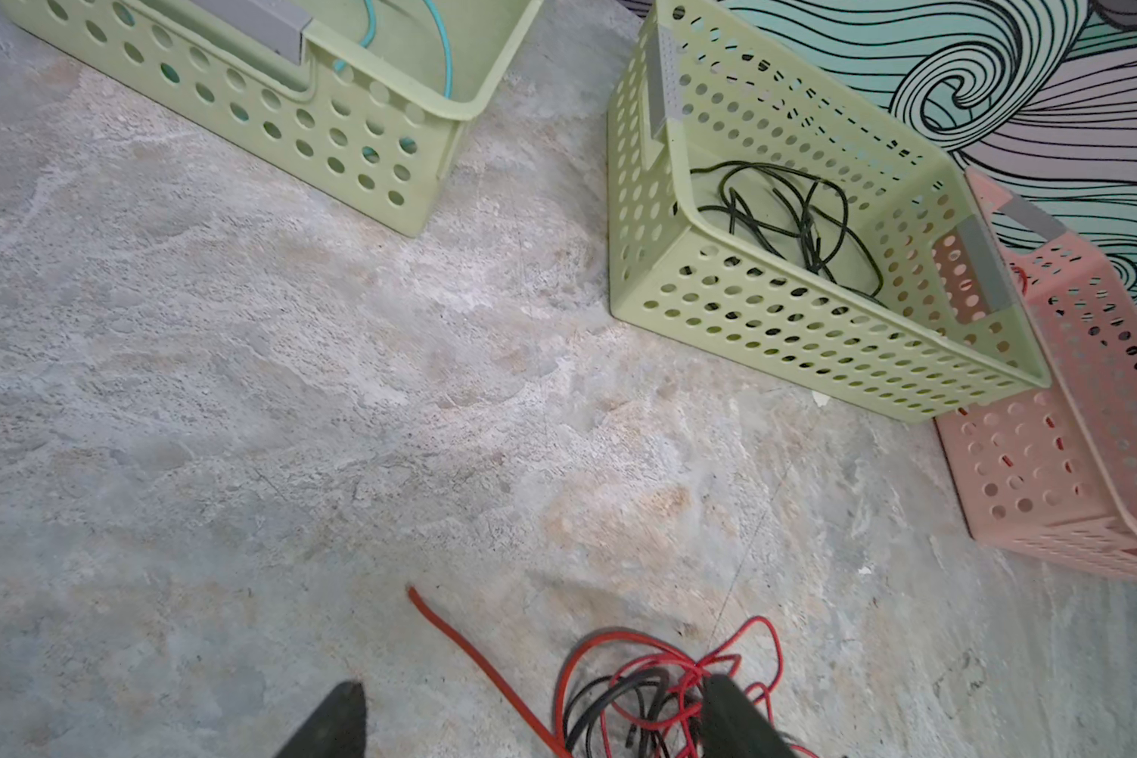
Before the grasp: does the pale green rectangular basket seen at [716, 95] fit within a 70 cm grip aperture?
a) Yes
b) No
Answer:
a
